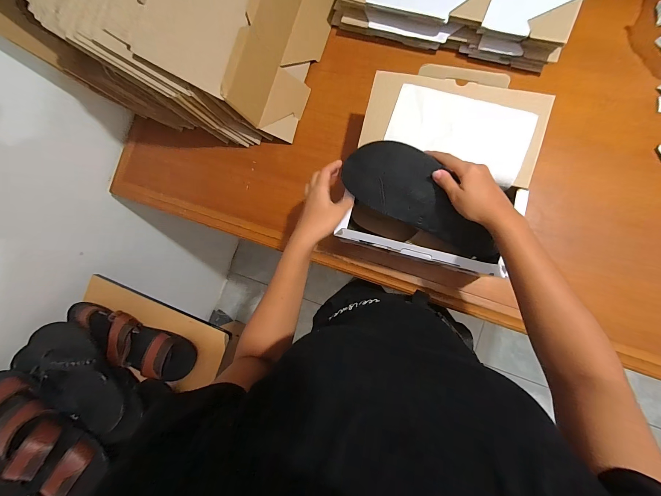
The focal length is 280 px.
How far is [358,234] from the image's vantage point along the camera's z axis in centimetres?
46.8

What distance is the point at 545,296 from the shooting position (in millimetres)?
324

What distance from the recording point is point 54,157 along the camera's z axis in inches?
23.88

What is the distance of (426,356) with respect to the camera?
0.431 m

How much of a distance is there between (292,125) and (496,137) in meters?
0.394

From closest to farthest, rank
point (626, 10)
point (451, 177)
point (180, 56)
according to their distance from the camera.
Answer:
point (451, 177) → point (180, 56) → point (626, 10)

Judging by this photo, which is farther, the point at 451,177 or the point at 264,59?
the point at 264,59

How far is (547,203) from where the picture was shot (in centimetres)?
53.4

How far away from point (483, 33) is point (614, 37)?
0.249 m

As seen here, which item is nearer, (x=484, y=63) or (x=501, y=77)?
(x=501, y=77)

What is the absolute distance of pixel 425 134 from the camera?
1.506 feet

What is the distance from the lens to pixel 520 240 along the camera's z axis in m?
0.340

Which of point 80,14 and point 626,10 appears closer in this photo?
point 80,14

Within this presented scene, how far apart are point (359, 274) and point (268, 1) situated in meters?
0.533

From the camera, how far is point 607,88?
0.522m

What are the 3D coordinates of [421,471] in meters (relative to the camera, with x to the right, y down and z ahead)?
(0.127, 0.311, 0.387)

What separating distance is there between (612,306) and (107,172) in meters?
1.128

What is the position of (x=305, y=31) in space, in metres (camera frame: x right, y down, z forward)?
(-0.053, -0.455, 0.588)

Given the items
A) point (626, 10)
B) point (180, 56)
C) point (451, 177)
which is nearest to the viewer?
point (451, 177)

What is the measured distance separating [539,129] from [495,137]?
0.063 metres

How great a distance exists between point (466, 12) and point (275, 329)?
641mm

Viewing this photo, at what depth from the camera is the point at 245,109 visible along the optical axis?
1.754ft

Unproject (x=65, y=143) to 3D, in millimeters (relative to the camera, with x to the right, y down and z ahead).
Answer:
(-582, -230, 612)
